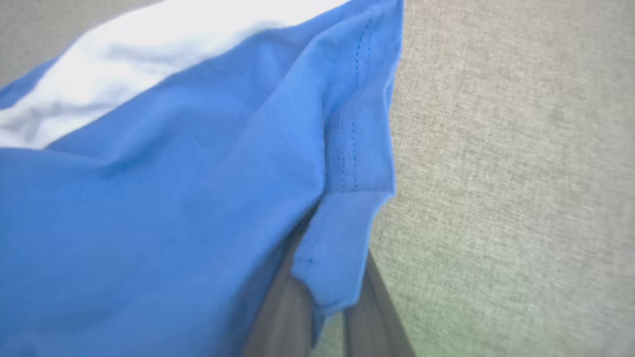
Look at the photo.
Could you estimate how far point [362, 69] is from the camera? 10.7 cm
Quick check: how far is point [334, 85] from point [362, 69]? 1.5 cm
Next, the distance between point [312, 175] and point [557, 316]. 10.4 cm
What distance separates point [312, 175] from the camera? 8.9 cm
Please tell me the depth of point [507, 206] as seen from the camera. 9.7 cm
does the camera sit more than 5.9 cm from point [334, 85]
(yes/no) Yes
Compute the depth of point [58, 239] in camera coordinates. 9.7 cm
